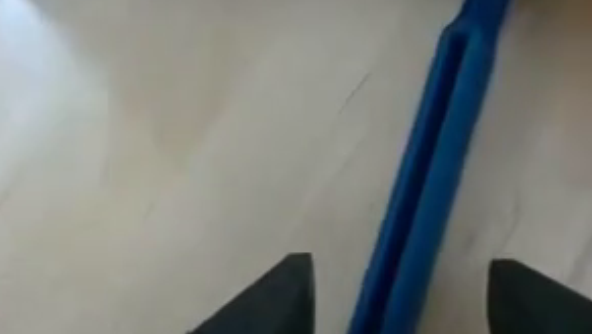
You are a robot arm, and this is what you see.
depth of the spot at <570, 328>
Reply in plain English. It's roughly 7.6 cm from the lens.
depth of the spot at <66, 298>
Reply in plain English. It's roughly 13.6 cm from the lens.
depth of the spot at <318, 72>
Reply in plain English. It's roughly 13.5 cm from the lens.
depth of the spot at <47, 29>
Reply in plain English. It's roughly 15.5 cm from the lens.
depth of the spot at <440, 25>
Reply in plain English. It's roughly 13.2 cm from the lens.
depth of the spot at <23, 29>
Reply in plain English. It's roughly 15.6 cm from the lens.
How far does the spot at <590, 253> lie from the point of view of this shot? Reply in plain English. The spot at <590, 253> sits about 11.4 cm away.
